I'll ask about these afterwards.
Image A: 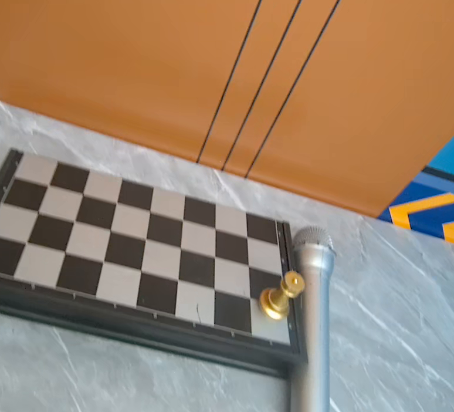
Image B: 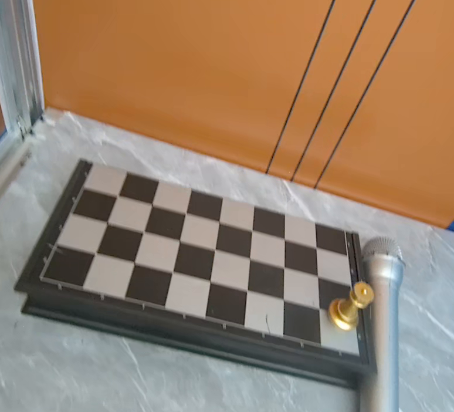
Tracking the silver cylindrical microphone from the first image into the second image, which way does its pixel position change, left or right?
Right
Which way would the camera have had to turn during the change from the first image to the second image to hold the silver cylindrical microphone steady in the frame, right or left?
Right
